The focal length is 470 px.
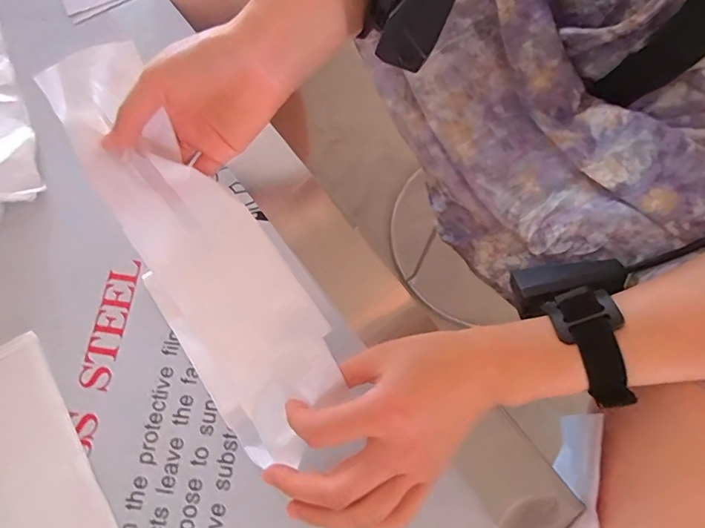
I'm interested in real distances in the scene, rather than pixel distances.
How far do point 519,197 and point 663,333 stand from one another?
0.146m

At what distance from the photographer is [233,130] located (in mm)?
322

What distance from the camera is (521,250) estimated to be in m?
0.382

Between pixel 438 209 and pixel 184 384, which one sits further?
pixel 438 209

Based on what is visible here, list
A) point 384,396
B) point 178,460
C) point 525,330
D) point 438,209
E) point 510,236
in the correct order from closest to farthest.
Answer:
1. point 384,396
2. point 525,330
3. point 178,460
4. point 510,236
5. point 438,209

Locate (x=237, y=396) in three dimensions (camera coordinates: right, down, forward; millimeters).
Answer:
(-77, 89, 314)

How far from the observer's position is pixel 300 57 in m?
0.296

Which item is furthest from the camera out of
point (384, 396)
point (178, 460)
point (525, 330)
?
point (178, 460)

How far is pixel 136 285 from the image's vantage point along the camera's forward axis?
13.82 inches

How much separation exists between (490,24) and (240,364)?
0.332 meters

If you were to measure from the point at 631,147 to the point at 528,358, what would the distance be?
0.173m

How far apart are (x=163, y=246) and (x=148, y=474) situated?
0.155 metres

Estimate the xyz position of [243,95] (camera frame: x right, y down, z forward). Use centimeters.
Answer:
(-7.0, -10.8, 30.1)

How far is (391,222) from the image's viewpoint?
859 mm

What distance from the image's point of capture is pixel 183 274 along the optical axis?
1.075 feet

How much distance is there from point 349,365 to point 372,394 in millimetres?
38

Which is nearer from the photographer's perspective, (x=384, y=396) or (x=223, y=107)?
(x=384, y=396)

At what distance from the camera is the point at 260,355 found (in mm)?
311

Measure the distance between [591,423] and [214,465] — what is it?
0.840 ft

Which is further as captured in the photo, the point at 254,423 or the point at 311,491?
the point at 254,423

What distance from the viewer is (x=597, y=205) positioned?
0.341 meters

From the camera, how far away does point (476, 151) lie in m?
0.374

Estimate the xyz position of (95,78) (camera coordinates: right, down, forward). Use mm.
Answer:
(-163, -117, 297)
